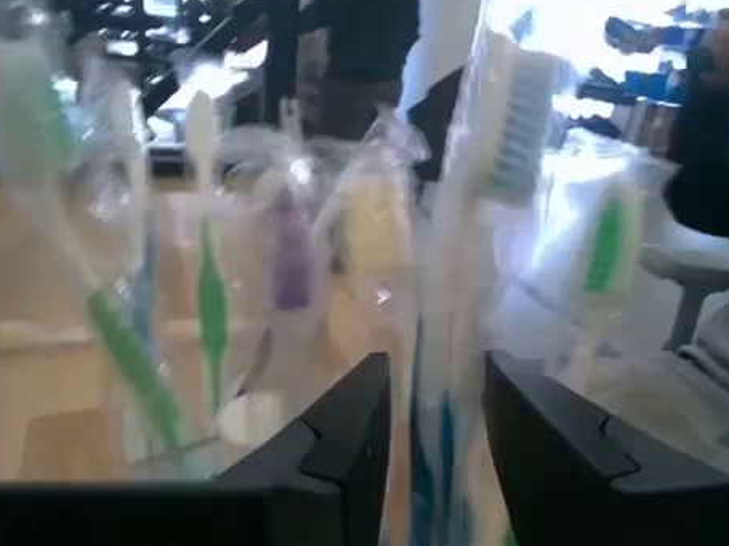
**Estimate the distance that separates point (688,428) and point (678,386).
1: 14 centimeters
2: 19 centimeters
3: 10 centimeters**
3

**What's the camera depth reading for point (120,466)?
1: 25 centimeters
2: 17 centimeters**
1

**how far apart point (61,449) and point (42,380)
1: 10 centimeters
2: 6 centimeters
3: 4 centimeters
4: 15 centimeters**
2

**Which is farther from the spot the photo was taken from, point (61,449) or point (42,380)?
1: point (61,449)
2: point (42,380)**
2

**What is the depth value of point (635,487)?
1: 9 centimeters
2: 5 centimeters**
2

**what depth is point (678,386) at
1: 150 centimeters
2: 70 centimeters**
2

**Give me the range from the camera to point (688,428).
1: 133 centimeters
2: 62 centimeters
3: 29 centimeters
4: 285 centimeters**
2

